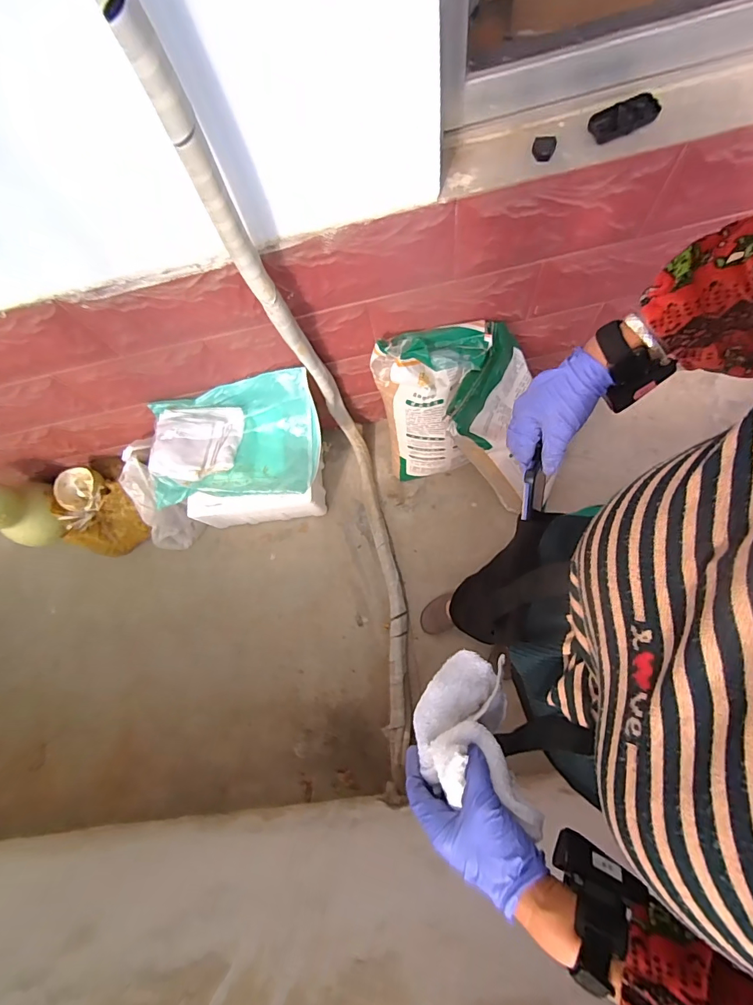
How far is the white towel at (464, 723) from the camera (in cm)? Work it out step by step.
Edges: (498, 659), (541, 840)
True span ≈ 19.0 cm
Apparent span = sqrt((541 - 498)^2 + (840 - 659)^2) = 186 px
Focal length ≈ 430 px
Distance = focal length * true span / apparent span = 430 * 19.0 / 186 = 43.9 cm
